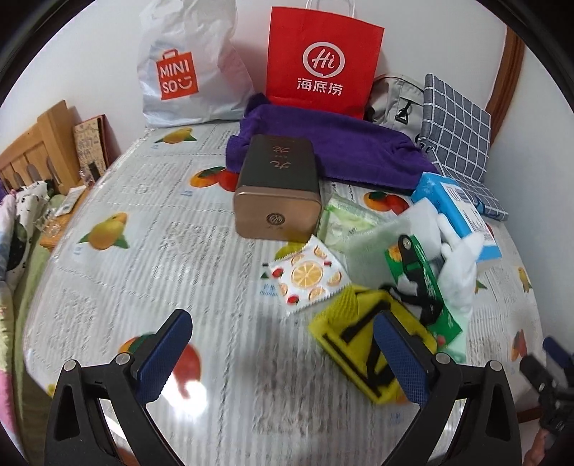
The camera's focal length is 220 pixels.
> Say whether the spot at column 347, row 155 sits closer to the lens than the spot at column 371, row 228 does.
no
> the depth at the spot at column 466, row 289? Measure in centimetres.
About 16.8 cm.
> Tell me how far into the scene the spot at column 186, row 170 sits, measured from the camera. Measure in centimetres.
Depth: 29.4 cm.
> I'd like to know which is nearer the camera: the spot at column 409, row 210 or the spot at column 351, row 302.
The spot at column 351, row 302 sits closer.
